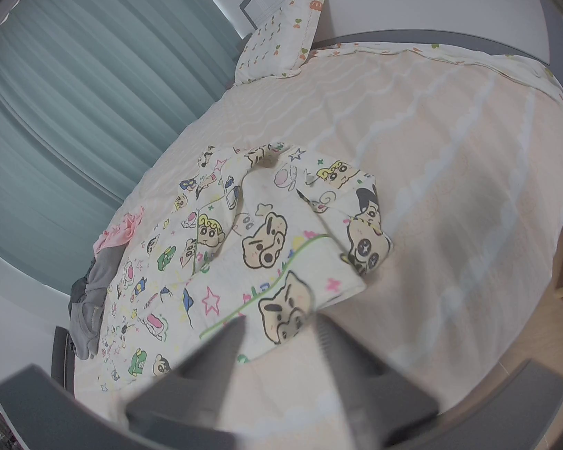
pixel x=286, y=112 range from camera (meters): 0.327
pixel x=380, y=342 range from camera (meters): 0.097
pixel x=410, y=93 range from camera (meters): 0.189
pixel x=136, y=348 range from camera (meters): 0.189
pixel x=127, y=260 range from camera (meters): 0.318
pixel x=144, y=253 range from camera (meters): 0.312
